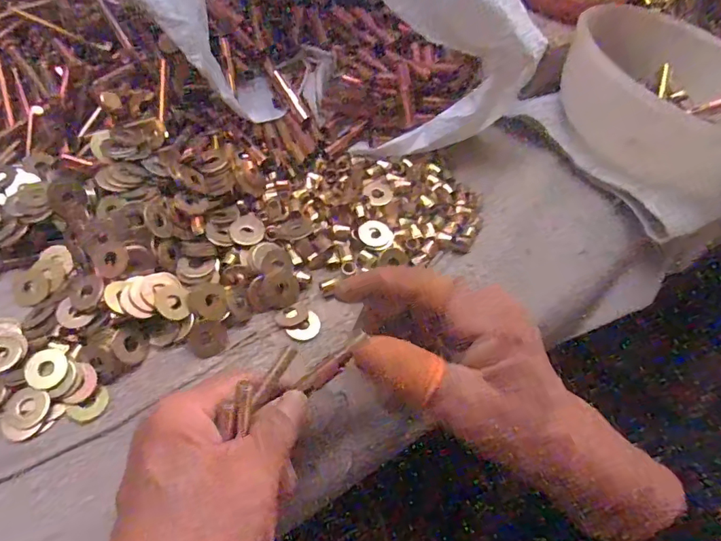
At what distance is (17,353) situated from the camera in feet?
0.801

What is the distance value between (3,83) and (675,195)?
1.455 ft

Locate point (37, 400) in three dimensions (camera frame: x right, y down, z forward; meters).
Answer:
(-0.165, 0.066, 0.234)

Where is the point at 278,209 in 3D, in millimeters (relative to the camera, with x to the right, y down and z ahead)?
(-55, -40, 317)

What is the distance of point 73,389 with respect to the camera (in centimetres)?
24.2

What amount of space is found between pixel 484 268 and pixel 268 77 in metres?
0.214

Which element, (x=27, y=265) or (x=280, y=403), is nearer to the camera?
(x=280, y=403)

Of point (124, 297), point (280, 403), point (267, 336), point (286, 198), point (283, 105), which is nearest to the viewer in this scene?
point (280, 403)

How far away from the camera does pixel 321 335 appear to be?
28.5cm

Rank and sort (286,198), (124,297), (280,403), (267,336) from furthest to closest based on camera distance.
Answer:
(286,198) → (267,336) → (124,297) → (280,403)

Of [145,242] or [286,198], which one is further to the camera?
[286,198]

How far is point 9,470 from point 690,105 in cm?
50.8

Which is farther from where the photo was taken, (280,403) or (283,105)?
(283,105)

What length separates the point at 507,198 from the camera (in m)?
0.349

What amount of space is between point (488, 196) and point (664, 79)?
183 millimetres

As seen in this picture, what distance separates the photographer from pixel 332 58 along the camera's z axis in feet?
1.231

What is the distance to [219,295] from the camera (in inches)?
10.87

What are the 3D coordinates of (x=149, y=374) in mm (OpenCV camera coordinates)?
(-113, 56, 251)

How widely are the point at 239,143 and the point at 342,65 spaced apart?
0.105m

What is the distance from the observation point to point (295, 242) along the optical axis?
0.997 ft

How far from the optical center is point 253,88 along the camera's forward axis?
0.360 metres

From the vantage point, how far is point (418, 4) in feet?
0.987

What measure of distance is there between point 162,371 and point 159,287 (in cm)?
4.6
